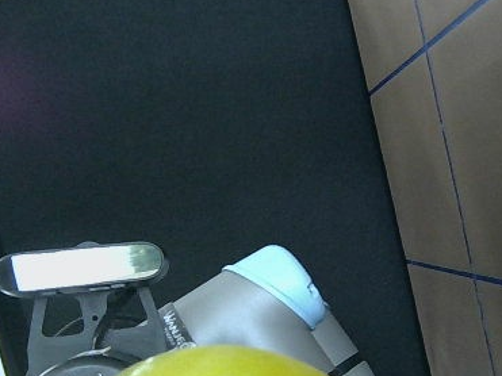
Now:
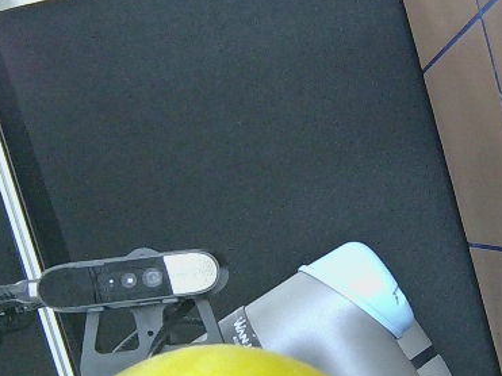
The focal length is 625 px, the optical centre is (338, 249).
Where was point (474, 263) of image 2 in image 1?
[411, 279]
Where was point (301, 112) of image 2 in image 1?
[249, 125]
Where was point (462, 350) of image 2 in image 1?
[396, 362]
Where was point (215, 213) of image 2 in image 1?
[159, 220]
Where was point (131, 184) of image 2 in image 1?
[74, 188]
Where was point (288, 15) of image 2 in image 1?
[241, 29]
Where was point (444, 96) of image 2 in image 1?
[389, 119]
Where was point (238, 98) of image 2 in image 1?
[187, 107]
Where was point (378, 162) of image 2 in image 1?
[323, 178]
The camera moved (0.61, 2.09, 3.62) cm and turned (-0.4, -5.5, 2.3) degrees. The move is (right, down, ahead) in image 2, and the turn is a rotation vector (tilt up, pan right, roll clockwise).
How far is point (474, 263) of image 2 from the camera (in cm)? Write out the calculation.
Same point in image 1: (411, 279)
Lens distortion: small
Corrected for the turn = (411, 279) rotated by (0.4, 5.5, -2.3) degrees = (474, 271)
Shift in y = 271 - 263 = 8 px, too small to triangulate
Depth ~ 140.7 cm
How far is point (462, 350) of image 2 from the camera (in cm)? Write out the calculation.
Same point in image 1: (396, 362)
Lens distortion: small
Corrected for the turn = (396, 362) rotated by (0.4, 5.5, -2.3) degrees = (462, 355)
Shift in y = 355 - 350 = 5 px, too small to triangulate
Depth ~ 145.3 cm
